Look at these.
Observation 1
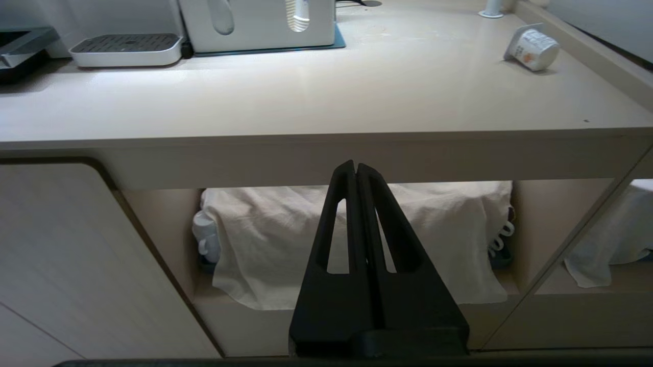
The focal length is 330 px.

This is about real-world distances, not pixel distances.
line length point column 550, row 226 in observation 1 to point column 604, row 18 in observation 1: 42 centimetres
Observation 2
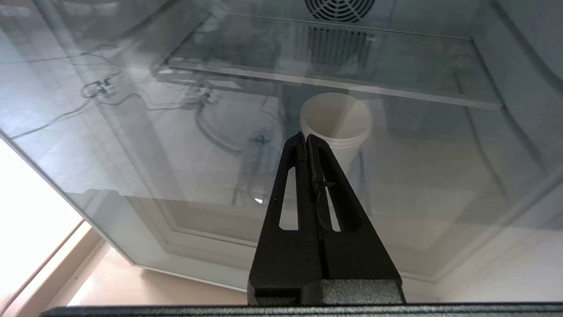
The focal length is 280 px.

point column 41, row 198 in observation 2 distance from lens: 41 centimetres
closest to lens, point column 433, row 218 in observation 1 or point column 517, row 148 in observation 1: point column 517, row 148 in observation 1
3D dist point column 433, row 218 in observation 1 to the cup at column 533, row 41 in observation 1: 39 centimetres
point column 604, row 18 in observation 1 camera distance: 65 centimetres
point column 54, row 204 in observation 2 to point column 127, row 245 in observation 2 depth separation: 8 centimetres
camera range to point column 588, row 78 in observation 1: 56 centimetres
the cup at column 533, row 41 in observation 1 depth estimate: 57 centimetres
